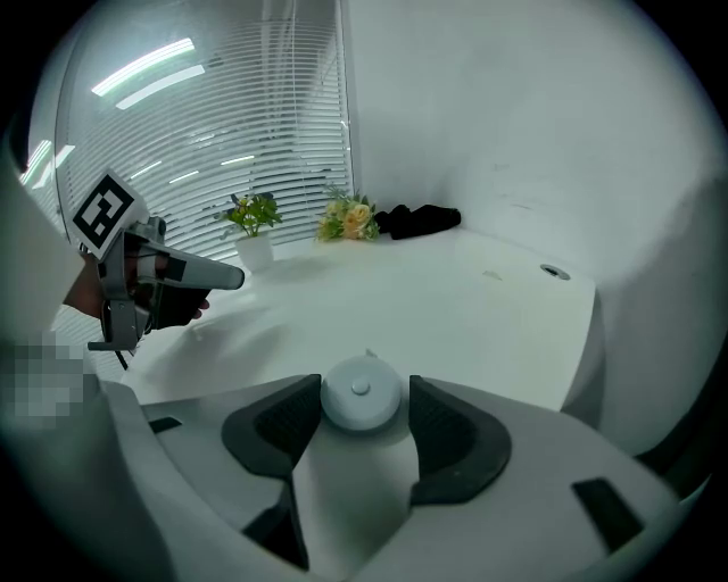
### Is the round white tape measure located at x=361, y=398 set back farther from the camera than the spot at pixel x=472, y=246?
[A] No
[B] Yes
[A] No

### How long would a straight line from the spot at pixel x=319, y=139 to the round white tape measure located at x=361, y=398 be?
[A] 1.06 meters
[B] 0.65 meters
[B] 0.65 meters

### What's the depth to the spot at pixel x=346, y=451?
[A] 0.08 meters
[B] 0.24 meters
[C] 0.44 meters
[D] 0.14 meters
[A] 0.08 meters

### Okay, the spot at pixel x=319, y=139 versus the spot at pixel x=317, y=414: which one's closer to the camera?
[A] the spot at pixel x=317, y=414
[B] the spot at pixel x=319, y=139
[A] the spot at pixel x=317, y=414

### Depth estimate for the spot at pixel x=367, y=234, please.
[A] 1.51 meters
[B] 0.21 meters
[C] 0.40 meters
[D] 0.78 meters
[C] 0.40 meters

